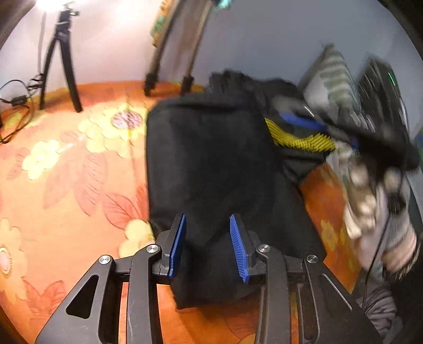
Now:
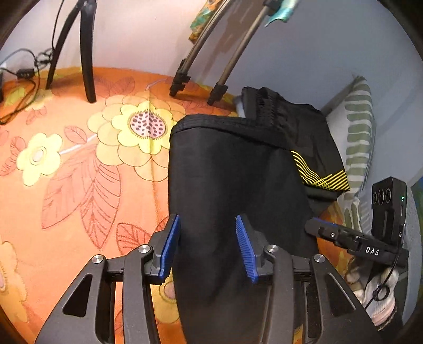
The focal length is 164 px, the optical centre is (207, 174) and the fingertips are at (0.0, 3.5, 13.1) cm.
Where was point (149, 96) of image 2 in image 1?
[127, 99]
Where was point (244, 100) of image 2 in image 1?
[211, 86]
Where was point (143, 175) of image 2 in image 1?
[124, 156]
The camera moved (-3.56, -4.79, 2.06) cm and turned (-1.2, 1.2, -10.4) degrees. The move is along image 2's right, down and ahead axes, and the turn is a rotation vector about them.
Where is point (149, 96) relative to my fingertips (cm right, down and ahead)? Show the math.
Same point in image 1: (127, 99)
Lens distortion: too large to triangulate
Estimated depth ≈ 24.0 cm
Right of the camera ≈ -9.8 cm
Down from the camera ≈ -13.0 cm
Offset = (right, down, depth) − fingertips = (-9.8, -13.0, 24.0) − (0.0, 3.5, 13.1) = (-9.8, -16.5, 10.9) cm
Between the fingers? no
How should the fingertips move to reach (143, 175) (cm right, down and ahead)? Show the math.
Same point in image 1: (124, 156)
Lens distortion: too large to triangulate
Estimated depth ≈ 16.8 cm
Right of the camera ≈ -7.0 cm
Down from the camera ≈ 0.2 cm
Offset = (right, down, depth) − fingertips = (-7.0, 0.2, 16.8) − (0.0, 3.5, 13.1) = (-7.0, -3.3, 3.7) cm
Between the fingers? no
